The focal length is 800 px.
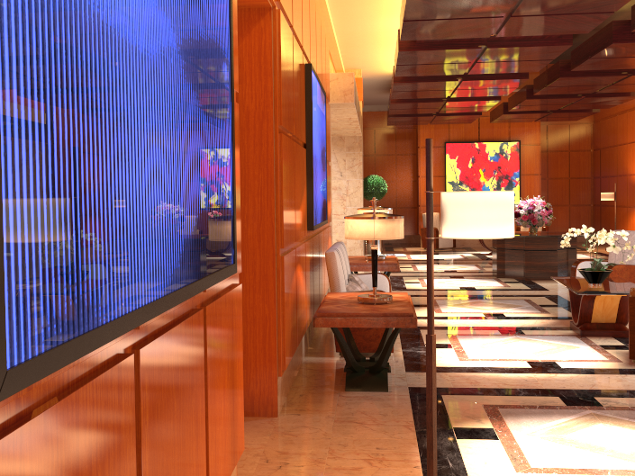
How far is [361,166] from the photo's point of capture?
17.3 metres

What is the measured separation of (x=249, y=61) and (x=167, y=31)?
302 centimetres

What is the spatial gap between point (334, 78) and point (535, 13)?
3.52 m

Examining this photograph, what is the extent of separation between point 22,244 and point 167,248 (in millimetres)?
864

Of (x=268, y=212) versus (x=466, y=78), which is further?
(x=466, y=78)

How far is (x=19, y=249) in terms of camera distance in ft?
3.98

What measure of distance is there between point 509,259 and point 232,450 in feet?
36.1

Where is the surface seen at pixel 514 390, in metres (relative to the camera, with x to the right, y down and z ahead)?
(1.42, 1.10, 5.86)

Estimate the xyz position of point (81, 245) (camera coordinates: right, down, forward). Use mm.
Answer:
(-442, 14, 1474)

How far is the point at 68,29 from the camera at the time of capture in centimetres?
142

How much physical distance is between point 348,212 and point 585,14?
9395 mm

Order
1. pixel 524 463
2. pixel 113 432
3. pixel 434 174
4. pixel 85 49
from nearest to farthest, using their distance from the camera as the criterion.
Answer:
pixel 85 49, pixel 113 432, pixel 524 463, pixel 434 174

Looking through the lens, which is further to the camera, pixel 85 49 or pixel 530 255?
pixel 530 255

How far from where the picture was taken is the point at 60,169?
138cm

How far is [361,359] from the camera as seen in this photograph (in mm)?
6426

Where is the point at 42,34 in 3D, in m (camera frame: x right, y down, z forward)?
(-0.46, -0.34, 1.30)

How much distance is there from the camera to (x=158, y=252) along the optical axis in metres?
2.00

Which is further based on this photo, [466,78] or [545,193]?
[545,193]

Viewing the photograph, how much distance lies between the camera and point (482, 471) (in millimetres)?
4156

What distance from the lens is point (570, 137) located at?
23.7 metres

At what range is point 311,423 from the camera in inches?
198

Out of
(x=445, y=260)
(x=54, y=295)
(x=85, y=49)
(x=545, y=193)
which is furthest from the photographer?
(x=545, y=193)

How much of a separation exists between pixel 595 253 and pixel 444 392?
14569 millimetres
